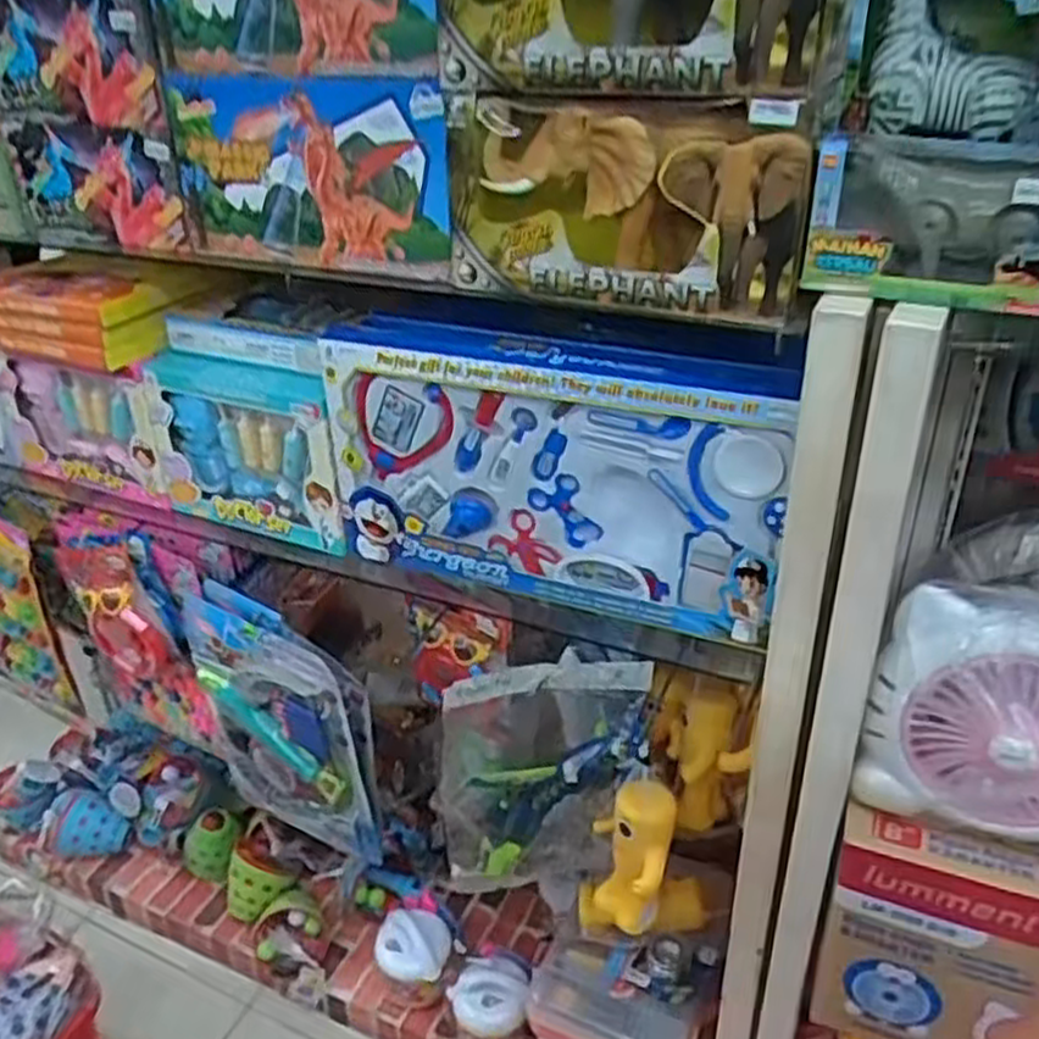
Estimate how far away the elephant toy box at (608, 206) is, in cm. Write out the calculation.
Edge pixels: (449, 185), (806, 218)
Real size ≈ 29.6 cm
Apparent size = √((806 - 449)² + (218 - 185)²) = 359 px
Focal length ≈ 930 px
Depth = focal length × real size / apparent size = 930 × 29.6 / 359 = 76.7 cm
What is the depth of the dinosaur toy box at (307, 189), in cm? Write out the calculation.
Edge pixels: (180, 180), (449, 180)
Real size ≈ 25.4 cm
Apparent size = 449 - 180 = 269 px
Depth = focal length × real size / apparent size = 930 × 25.4 / 269 = 87.8 cm
